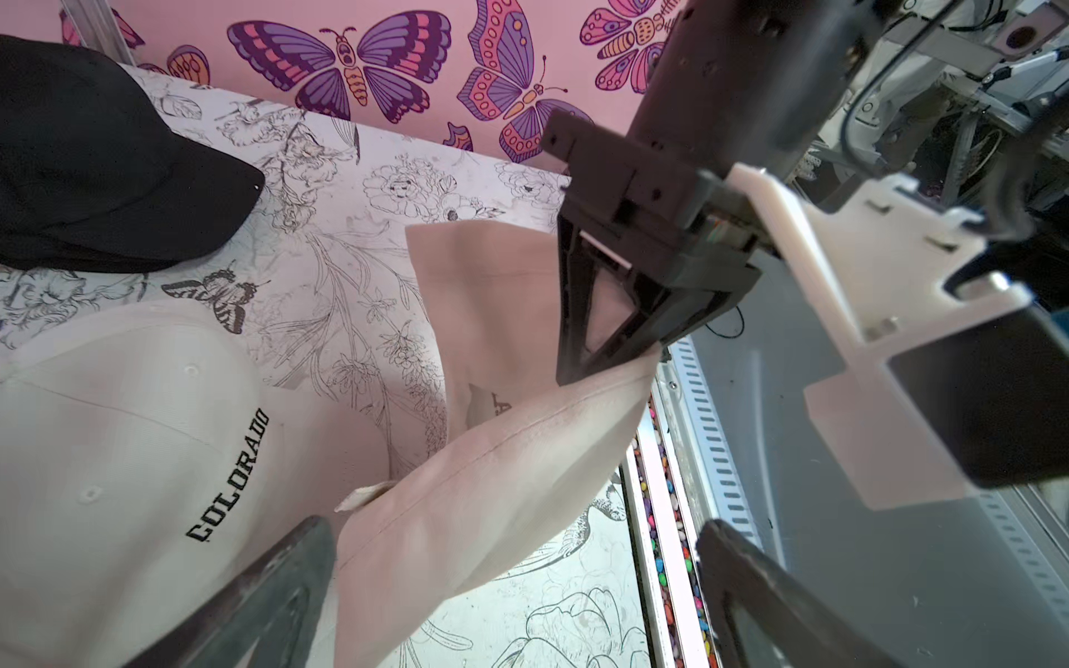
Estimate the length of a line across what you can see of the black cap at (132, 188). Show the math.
True size: about 17.3 cm
Opposite edges: (132, 78), (132, 271)
Apparent size = 271 - 78 = 193 px
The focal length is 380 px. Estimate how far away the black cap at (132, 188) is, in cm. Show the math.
Distance from the camera = focal length * true size / apparent size = 380 * 17.3 / 193 = 34.1 cm
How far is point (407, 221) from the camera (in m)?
0.495
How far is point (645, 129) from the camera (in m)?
0.126
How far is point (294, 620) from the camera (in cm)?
7.9
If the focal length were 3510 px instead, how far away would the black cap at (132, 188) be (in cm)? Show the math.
Distance from the camera = focal length * true size / apparent size = 3510 * 17.3 / 193 = 314.6 cm
